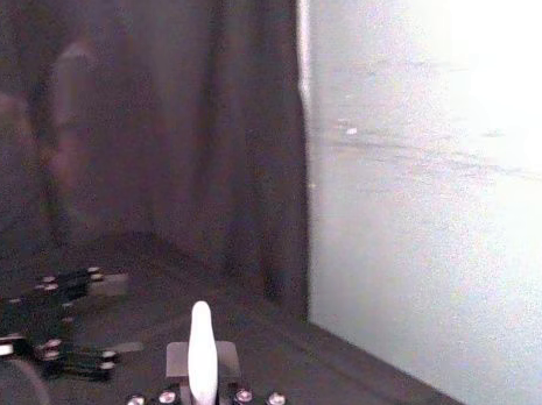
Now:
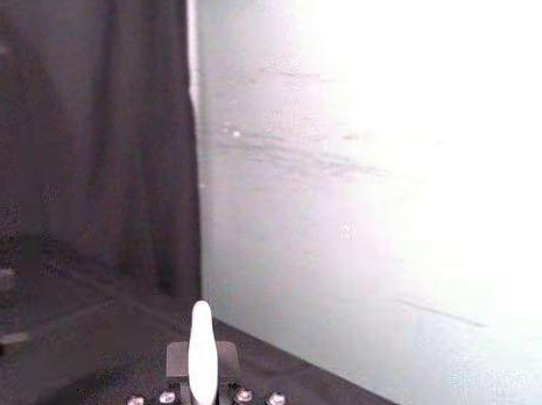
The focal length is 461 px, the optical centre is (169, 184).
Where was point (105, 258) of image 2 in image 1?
[208, 259]
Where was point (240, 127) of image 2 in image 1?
[357, 123]
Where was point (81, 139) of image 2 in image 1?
[186, 137]
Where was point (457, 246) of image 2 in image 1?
out of view
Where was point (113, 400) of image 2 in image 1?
out of view
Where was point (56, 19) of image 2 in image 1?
[163, 17]
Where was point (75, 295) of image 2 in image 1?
[182, 298]
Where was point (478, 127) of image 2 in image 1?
out of view
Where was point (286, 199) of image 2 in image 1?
[409, 203]
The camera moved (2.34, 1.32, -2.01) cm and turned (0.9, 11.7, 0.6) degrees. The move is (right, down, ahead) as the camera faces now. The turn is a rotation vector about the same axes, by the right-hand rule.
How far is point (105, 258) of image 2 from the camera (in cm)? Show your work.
Match in image 1: (208, 259)
Lens distortion: small
Without the rotation = (208, 259) rotated by (-0.9, -11.7, -0.6) degrees = (114, 267)
Parallax in x = 114 − 105 = 9 px, too small to triangulate
Depth ≈ 95.7 cm
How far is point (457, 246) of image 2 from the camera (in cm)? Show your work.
Match in image 1: out of view, so can't triangulate
Depth ≈ 63.7 cm
